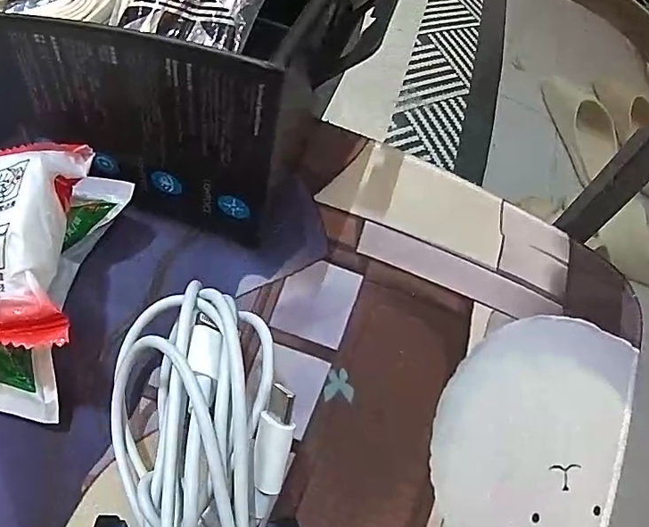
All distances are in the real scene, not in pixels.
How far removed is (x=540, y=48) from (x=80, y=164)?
1.092 meters

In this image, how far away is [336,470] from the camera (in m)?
0.147

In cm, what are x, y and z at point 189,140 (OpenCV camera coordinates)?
(-3.3, -3.3, 13.7)

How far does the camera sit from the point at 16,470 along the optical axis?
12.9cm

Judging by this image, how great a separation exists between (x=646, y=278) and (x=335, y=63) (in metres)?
0.761

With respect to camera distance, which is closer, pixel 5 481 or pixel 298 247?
pixel 5 481

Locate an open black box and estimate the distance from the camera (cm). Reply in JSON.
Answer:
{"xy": [81, 95], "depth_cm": 13.1}

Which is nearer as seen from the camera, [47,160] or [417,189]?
[47,160]

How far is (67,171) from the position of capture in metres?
0.132

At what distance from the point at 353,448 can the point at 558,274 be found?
0.105 meters

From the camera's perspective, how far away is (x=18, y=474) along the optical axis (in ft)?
0.420

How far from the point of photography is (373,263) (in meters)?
0.180

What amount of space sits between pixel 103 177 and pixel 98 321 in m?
0.047

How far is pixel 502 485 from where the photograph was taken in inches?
6.07

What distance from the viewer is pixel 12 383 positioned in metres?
0.130

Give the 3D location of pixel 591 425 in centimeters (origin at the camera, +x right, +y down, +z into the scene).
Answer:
(9.6, 4.9, 17.0)

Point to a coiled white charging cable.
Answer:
(197,390)

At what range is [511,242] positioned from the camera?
0.196 meters

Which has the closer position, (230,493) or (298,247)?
(230,493)
